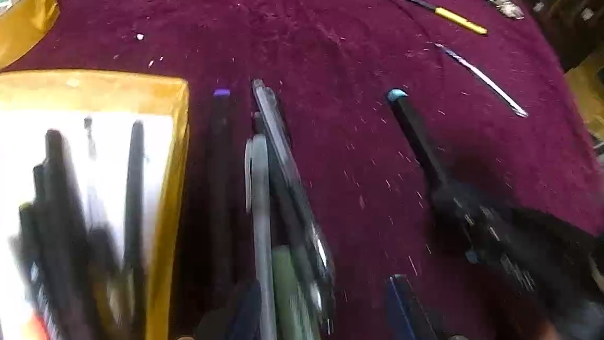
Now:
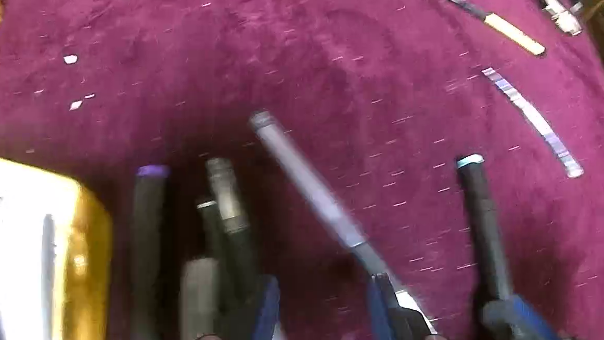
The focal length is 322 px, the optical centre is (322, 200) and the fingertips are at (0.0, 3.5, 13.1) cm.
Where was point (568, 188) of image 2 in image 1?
[516, 124]
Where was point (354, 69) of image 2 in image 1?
[341, 44]
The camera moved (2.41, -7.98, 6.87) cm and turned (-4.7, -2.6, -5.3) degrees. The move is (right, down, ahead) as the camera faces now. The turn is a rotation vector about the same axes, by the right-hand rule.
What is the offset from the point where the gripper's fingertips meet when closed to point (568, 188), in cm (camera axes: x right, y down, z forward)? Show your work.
In image 1: (516, 124)
Lens distortion: too large to triangulate
Depth: about 22.6 cm
Right of the camera: about 22.1 cm
Down from the camera: about -1.1 cm
From the fingertips = (right, down, depth) - fingertips = (22.1, -1.1, 22.6) - (0.0, 3.5, 13.1) = (22.1, -4.6, 9.5) cm
Would the fingertips close on that exact spot? no
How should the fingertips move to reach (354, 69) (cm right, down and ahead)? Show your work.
In image 1: (341, 44)
Lens distortion: too large to triangulate
Depth: about 18.5 cm
Right of the camera: about 1.9 cm
Down from the camera: about -8.0 cm
From the fingertips = (right, down, depth) - fingertips = (1.9, -8.0, 18.5) - (0.0, 3.5, 13.1) = (1.9, -11.5, 5.4) cm
Would the fingertips close on that exact spot? no
